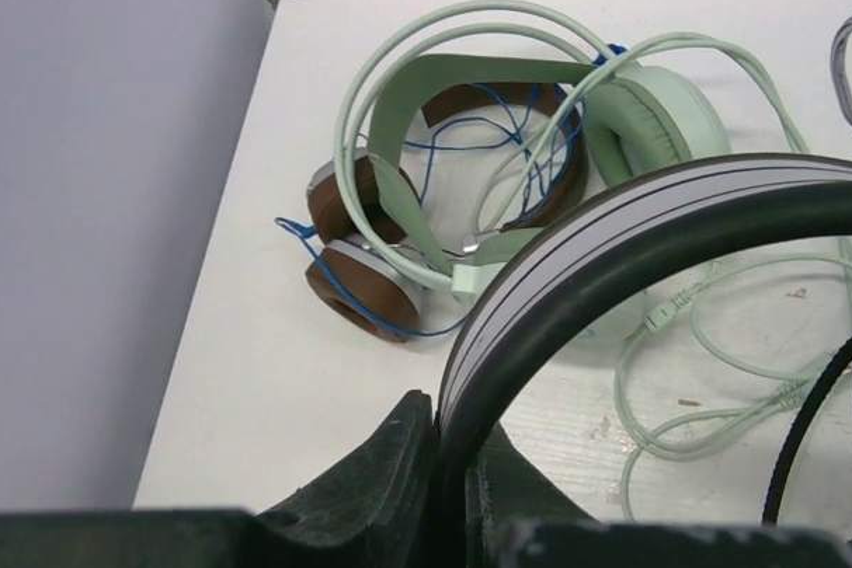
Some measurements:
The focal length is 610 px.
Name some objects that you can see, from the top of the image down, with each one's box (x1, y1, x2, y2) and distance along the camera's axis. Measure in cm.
- light green headphones: [327, 0, 806, 300], 31.6 cm
- brown headphones: [305, 83, 588, 342], 37.4 cm

